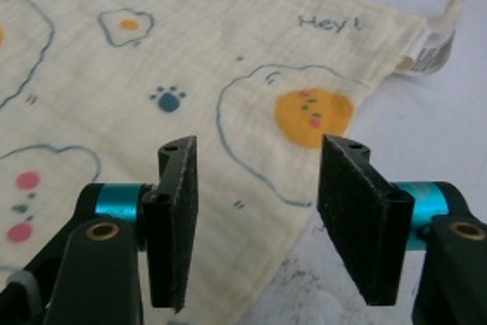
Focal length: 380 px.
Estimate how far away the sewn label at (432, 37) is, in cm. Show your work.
True size ≈ 1.7 cm
Edges: (421, 30), (449, 48)
Apparent size = √((449 − 421)² + (48 − 30)²) = 33 px
Distance from the camera = focal length × true size ÷ apparent size = 380 × 1.7 ÷ 33 = 19.6 cm
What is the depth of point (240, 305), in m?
0.127
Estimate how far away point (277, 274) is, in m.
0.133
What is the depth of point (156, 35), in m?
0.196
